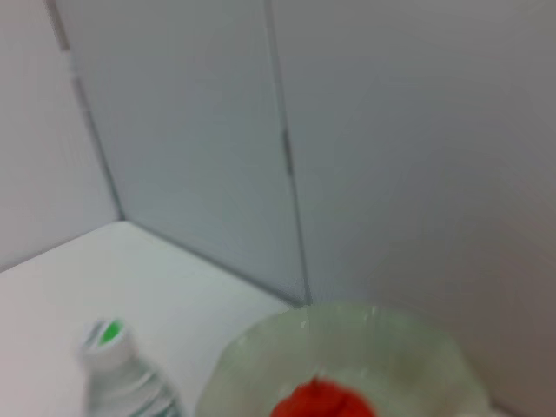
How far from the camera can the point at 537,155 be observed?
327mm

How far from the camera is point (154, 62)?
1.925 feet

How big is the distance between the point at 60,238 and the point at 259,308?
371 millimetres

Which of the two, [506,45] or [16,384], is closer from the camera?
[506,45]

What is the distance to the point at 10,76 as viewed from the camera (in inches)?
27.07

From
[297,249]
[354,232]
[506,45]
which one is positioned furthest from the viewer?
[297,249]

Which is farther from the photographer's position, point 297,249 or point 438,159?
point 297,249

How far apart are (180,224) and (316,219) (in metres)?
0.28

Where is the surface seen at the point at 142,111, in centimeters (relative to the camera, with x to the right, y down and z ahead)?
(-17.6, -12.2, 65.6)

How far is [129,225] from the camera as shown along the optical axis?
2.723ft

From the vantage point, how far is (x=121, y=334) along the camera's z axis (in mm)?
304

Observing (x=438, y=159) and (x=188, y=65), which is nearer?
(x=438, y=159)

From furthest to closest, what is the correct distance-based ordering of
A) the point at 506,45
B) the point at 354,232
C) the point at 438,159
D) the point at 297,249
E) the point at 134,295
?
1. the point at 134,295
2. the point at 297,249
3. the point at 354,232
4. the point at 438,159
5. the point at 506,45

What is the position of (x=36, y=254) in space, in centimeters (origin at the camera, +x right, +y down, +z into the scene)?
(-36.4, 6.7, 78.1)

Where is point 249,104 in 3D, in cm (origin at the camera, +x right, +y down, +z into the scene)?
(-3.3, -10.1, 50.3)

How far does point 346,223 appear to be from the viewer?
18.90 inches

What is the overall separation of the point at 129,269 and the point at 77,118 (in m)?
0.23

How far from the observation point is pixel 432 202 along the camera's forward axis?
1.313 ft

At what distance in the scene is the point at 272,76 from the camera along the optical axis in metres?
0.46

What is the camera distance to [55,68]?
2.367 feet

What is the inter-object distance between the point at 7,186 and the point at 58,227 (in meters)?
0.10

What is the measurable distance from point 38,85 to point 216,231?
31.7 cm

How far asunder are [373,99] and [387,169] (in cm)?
5.7
